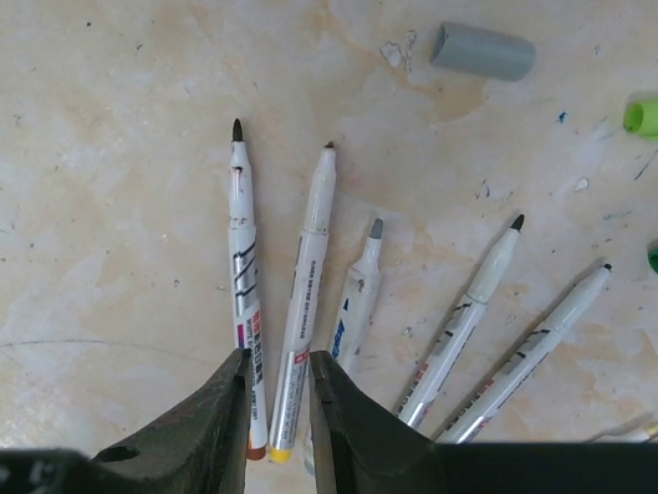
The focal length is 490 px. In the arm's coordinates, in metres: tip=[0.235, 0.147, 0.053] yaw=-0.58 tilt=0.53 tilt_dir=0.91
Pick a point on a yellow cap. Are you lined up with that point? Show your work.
Yellow cap: at (279, 457)
Going straight down, the gripper lands at: (279, 303)
Offset right in the picture ≈ -0.001 m
Offset up in the picture ≈ -0.066 m
Picture right, in the arm's axes = (cos(yaw), sin(yaw)) = (cos(-0.58), sin(-0.58)) = (0.836, -0.548)
Picture up, in the arm's axes = (-sin(yaw), cos(yaw)) = (0.548, 0.836)
Move = offset right * picture right + offset up * picture up = -0.001 * (0.836, -0.548) + (-0.066) * (0.548, 0.836) = (-0.037, -0.055) m
New position = tip + move = (0.235, 0.147) + (-0.037, -0.055) = (0.198, 0.092) m
Distance to move = sqrt((-0.037)^2 + (-0.055)^2) = 0.066 m
Lined up (within 0.02 m)? 0.066 >= 0.02, so no
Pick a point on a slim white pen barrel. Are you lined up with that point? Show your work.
Slim white pen barrel: at (423, 392)
Going straight down, the gripper lands at: (279, 303)
Offset right in the picture ≈ 0.057 m
Offset up in the picture ≈ -0.036 m
Picture right, in the arm's axes = (cos(yaw), sin(yaw)) = (cos(-0.58), sin(-0.58)) = (0.836, -0.548)
Picture up, in the arm's axes = (-sin(yaw), cos(yaw)) = (0.548, 0.836)
Move = offset right * picture right + offset up * picture up = 0.057 * (0.836, -0.548) + (-0.036) * (0.548, 0.836) = (0.028, -0.061) m
New position = tip + move = (0.235, 0.147) + (0.028, -0.061) = (0.263, 0.086) m
Distance to move = sqrt(0.028^2 + (-0.061)^2) = 0.067 m
Lined up (within 0.02 m)? 0.067 >= 0.02, so no
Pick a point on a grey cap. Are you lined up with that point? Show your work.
Grey cap: at (484, 52)
Going straight down, the gripper lands at: (279, 303)
Offset right in the picture ≈ 0.063 m
Offset up in the picture ≈ 0.088 m
Picture right, in the arm's axes = (cos(yaw), sin(yaw)) = (cos(-0.58), sin(-0.58)) = (0.836, -0.548)
Picture up, in the arm's axes = (-sin(yaw), cos(yaw)) = (0.548, 0.836)
Move = offset right * picture right + offset up * picture up = 0.063 * (0.836, -0.548) + 0.088 * (0.548, 0.836) = (0.101, 0.039) m
New position = tip + move = (0.235, 0.147) + (0.101, 0.039) = (0.336, 0.186) m
Distance to move = sqrt(0.101^2 + 0.039^2) = 0.108 m
Lined up (within 0.02 m)? 0.108 >= 0.02, so no
